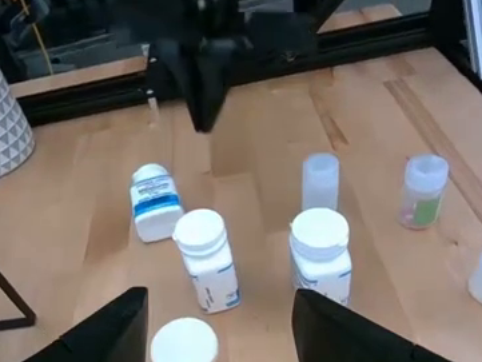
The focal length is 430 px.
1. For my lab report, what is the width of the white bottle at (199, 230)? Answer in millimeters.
Approx. 36 millimeters.
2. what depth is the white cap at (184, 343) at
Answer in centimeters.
Approx. 28.8 centimeters.
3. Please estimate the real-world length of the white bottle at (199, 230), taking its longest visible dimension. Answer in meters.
Approx. 0.090 meters.
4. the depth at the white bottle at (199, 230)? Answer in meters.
Approx. 0.332 meters.
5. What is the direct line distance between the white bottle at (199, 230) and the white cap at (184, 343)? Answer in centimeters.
Approx. 8.8 centimeters.
